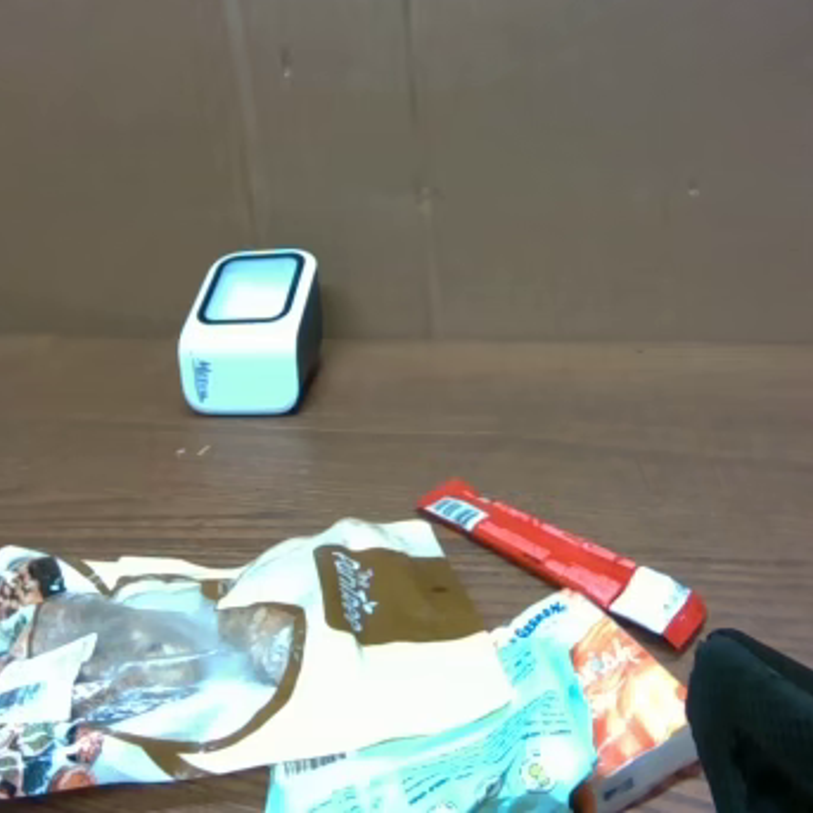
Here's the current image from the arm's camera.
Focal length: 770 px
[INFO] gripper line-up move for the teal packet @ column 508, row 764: Right by 5.7 cm, down by 13.8 cm
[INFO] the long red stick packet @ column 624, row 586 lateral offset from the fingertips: Right by 13.3 cm
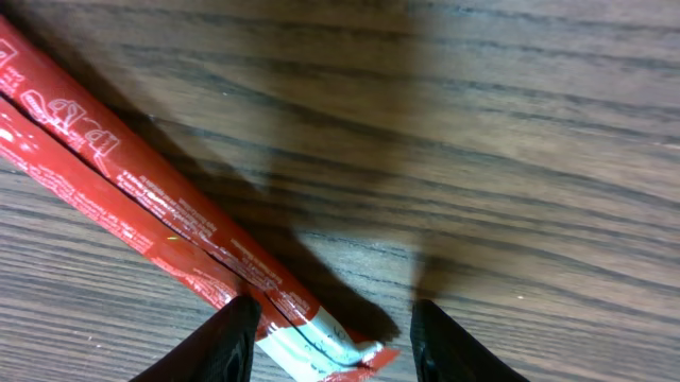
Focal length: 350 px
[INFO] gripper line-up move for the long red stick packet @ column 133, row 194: Left by 4.9 cm, up by 3.5 cm
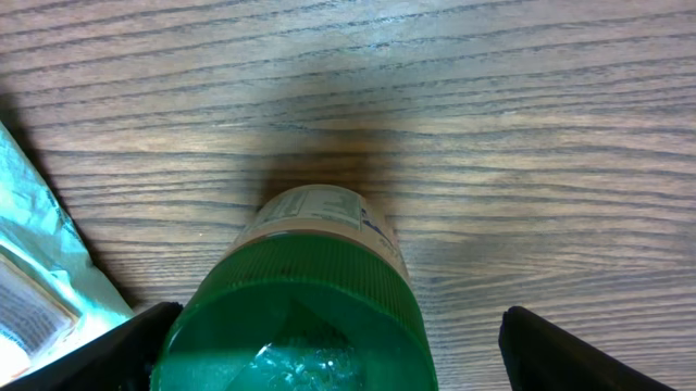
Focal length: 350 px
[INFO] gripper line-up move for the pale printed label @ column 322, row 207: Left by 0.7 cm, up by 2.0 cm
